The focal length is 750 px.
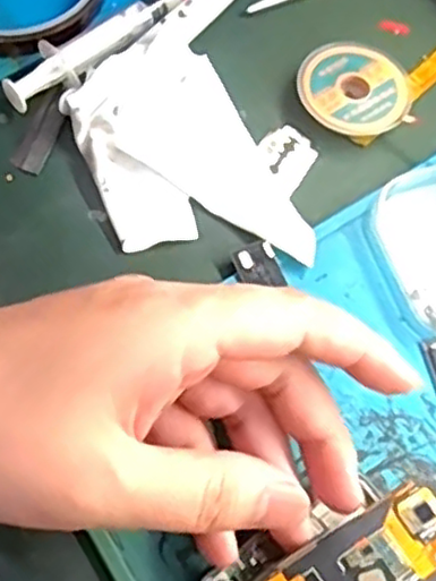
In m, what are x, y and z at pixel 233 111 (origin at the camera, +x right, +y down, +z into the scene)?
(0.006, -0.074, 0.310)

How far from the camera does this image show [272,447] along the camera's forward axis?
9.68 inches

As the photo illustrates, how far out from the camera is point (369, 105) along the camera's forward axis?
30.8 cm

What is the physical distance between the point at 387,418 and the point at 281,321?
8.5 cm

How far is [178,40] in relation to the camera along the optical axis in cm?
30.9

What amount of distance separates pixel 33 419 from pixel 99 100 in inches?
5.76

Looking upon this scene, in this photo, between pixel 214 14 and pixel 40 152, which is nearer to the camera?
pixel 40 152

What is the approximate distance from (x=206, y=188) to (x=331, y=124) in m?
0.058

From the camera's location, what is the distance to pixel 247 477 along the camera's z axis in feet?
0.683

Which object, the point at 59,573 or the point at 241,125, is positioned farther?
the point at 241,125

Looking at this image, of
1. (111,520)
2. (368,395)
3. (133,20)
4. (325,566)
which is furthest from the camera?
(133,20)

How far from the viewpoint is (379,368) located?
0.226 metres

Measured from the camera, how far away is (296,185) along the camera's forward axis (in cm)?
30.6

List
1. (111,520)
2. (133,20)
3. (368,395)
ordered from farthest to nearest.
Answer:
(133,20)
(368,395)
(111,520)

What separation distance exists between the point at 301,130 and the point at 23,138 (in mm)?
114

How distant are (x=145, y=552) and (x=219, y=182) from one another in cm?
13.9

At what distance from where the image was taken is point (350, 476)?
0.238 metres

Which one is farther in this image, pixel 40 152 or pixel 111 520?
pixel 40 152

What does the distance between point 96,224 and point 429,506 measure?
0.150m

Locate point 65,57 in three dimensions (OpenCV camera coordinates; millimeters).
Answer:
(-61, -93, 291)

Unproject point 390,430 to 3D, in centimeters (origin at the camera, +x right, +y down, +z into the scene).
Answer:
(5.9, 4.8, 27.3)

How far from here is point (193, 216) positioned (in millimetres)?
292

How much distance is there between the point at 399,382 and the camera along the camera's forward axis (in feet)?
0.750
